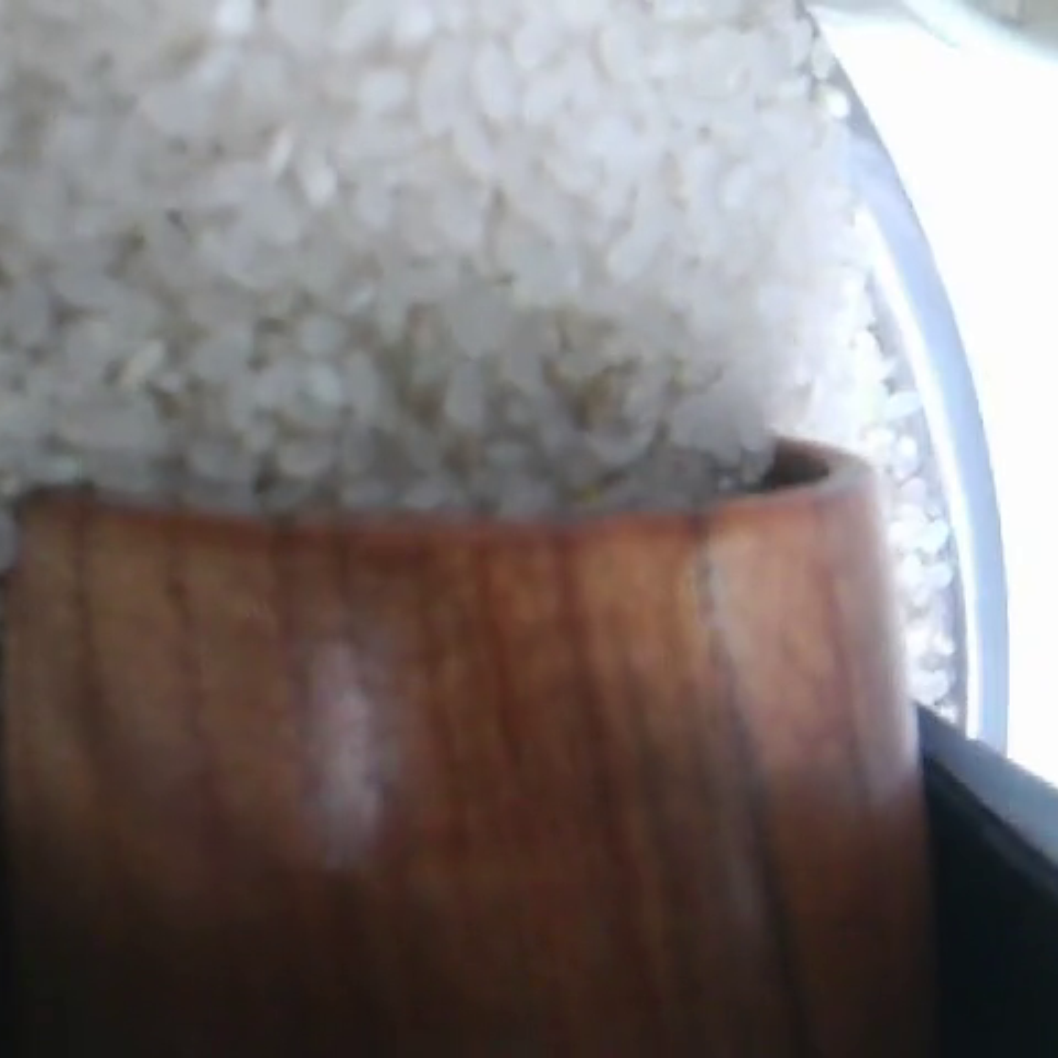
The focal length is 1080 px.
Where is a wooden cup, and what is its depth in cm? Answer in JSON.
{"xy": [441, 752], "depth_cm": 6.6}
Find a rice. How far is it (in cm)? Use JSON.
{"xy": [400, 265], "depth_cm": 8.2}
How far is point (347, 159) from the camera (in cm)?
8.0
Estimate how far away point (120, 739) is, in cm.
6.9
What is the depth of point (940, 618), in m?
0.144
